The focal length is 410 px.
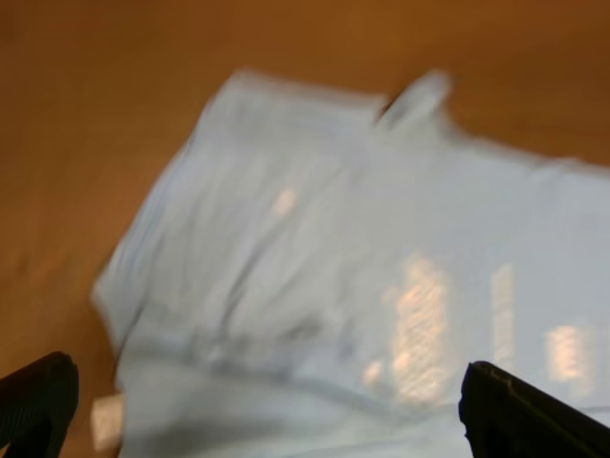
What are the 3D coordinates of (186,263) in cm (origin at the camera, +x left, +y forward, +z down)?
(9.0, 30.7, 2.7)

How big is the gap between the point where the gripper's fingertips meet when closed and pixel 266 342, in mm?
223

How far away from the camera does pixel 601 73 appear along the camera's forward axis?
1.494 ft

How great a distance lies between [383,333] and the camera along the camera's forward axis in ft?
1.10

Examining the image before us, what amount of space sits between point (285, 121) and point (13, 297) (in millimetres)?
246

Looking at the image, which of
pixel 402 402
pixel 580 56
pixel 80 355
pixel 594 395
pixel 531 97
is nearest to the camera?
pixel 80 355

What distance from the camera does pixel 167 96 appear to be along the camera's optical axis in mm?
330

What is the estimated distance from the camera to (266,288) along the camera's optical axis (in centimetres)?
31.9

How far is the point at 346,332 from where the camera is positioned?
329 mm

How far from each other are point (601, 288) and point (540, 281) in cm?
6.5

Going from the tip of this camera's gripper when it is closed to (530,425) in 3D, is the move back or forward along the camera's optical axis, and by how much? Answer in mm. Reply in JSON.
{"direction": "back", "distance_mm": 20}

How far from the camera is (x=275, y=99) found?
0.35 m

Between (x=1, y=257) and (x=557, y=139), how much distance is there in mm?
496

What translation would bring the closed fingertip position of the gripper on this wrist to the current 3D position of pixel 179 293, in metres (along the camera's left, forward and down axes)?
(0.085, 0.207, 0.014)

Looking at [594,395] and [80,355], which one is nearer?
[80,355]

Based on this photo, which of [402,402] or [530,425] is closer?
[530,425]

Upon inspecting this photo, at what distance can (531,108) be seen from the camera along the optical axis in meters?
0.42

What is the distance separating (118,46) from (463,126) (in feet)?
1.03

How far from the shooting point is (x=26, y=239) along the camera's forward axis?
0.922 feet

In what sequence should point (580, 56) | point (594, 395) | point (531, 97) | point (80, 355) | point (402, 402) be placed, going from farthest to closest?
point (580, 56) → point (531, 97) → point (594, 395) → point (402, 402) → point (80, 355)

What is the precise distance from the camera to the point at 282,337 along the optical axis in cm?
31.5

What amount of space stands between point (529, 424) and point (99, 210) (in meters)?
0.30

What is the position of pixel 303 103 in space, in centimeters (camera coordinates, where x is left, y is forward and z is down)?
(0.2, 35.9, -10.9)

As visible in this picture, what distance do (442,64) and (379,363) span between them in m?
0.28

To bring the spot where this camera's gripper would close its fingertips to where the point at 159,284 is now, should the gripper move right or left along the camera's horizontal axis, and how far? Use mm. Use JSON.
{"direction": "left", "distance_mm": 100}

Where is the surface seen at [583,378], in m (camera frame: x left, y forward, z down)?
(-0.241, 0.374, 0.130)

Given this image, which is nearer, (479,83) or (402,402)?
(402,402)
